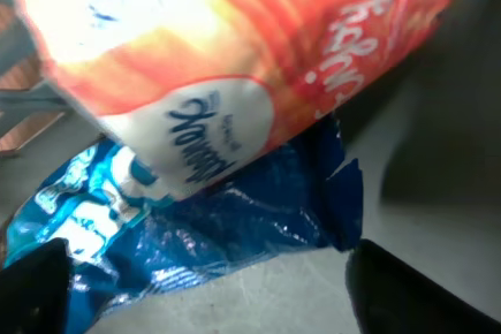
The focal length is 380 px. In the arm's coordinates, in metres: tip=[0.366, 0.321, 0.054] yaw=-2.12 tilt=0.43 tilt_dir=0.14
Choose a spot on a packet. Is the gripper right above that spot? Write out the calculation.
Packet: at (217, 24)
Spot straight below the gripper: (208, 252)
Error right in the image ≈ 0.014 m
Error up in the image ≈ 0.052 m
Image right, in the arm's axes = (cos(yaw), sin(yaw)) = (cos(-2.12), sin(-2.12)) = (-0.522, -0.853)
Image up, in the arm's axes = (-sin(yaw), cos(yaw)) = (0.853, -0.522)
Move = error right * image right + error up * image up = 0.014 * (-0.522, -0.853) + 0.052 * (0.853, -0.522) = (0.037, -0.039) m
Target = tip + move = (0.366, 0.321) + (0.037, -0.039) = (0.403, 0.282) m
Distance to move = sqrt(0.037^2 + (-0.039)^2) = 0.054 m
Lined up (within 0.02 m)? 0.054 >= 0.02, so no
